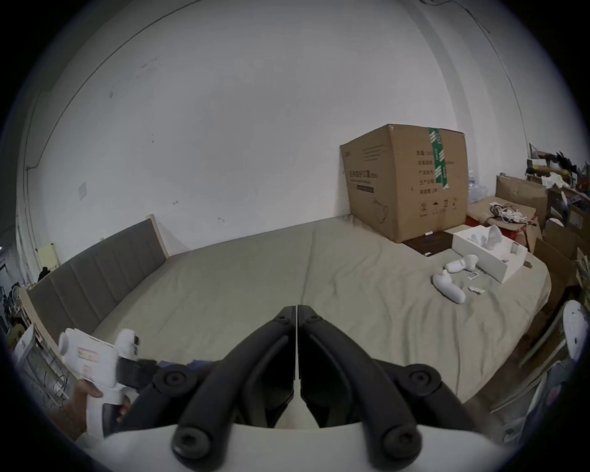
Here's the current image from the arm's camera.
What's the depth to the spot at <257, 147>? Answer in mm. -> 1060
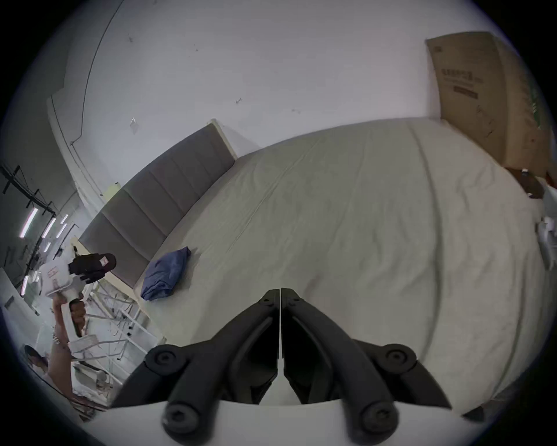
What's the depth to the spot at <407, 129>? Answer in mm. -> 526
